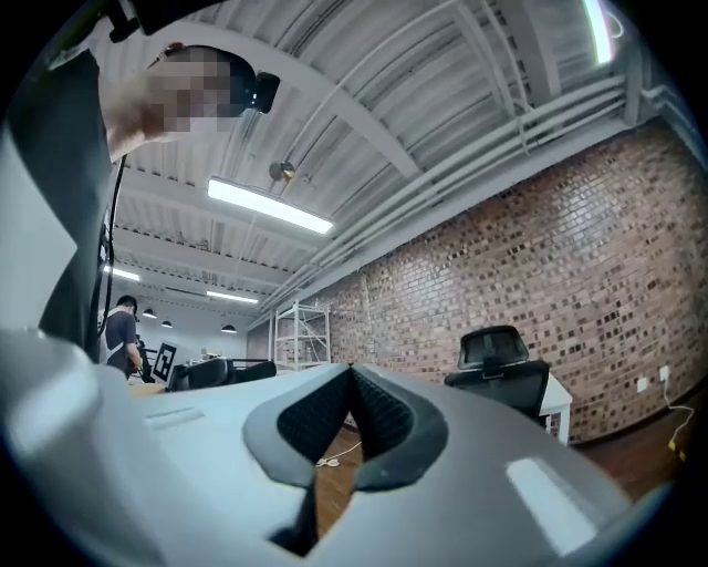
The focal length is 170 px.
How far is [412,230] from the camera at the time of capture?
2.38 m

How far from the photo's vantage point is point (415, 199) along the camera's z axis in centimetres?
182.5

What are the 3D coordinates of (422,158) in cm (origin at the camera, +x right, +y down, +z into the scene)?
(80.4, -142.3, 165.0)

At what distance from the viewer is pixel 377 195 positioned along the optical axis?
2115 millimetres

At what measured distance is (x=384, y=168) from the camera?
1770 mm

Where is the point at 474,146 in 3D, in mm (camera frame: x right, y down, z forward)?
(1266, -1397, 1255)

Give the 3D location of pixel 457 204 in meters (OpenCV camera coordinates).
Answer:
(1.377, -0.995, 1.913)

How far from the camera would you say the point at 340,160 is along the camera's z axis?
1659 millimetres

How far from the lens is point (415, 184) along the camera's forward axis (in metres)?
1.64

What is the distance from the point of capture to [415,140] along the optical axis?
1459 mm

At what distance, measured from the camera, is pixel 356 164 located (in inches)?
67.72

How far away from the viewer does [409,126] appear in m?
1.33
